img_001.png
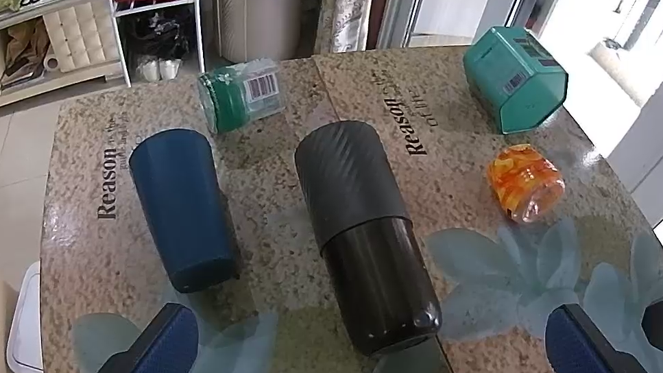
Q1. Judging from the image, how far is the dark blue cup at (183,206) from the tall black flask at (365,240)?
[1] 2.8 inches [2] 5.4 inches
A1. 2

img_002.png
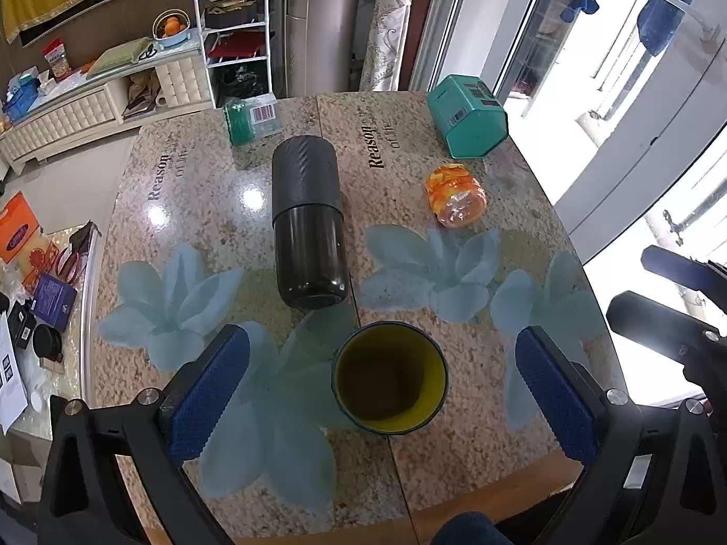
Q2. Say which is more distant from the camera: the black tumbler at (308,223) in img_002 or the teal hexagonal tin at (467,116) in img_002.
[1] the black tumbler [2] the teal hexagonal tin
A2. 2

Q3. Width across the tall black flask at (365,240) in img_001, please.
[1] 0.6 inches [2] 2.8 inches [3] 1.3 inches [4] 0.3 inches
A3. 2

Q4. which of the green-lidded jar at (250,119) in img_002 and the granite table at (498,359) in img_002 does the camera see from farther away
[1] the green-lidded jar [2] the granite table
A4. 1

